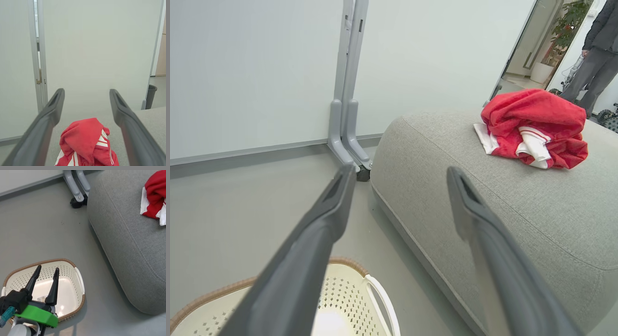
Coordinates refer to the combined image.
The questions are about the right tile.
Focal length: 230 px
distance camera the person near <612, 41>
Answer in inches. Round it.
78 inches
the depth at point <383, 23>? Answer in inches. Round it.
29 inches
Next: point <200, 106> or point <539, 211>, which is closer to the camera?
Point <539, 211>
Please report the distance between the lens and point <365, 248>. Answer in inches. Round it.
24 inches
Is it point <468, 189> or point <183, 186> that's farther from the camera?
Point <183, 186>
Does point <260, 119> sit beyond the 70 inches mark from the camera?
Nope
